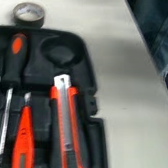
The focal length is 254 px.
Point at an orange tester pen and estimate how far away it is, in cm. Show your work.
Location: (23, 155)
Endpoints: (13, 156), (34, 157)
Apparent span = √((34 - 13)² + (157 - 156)²) = 21 px
Actual span ≈ 1.8 cm
Depth = focal length · actual span / apparent span = 254 · 1.8 / 21 = 21.8 cm
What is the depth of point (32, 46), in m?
0.32
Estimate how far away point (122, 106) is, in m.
0.30
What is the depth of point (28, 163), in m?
0.22
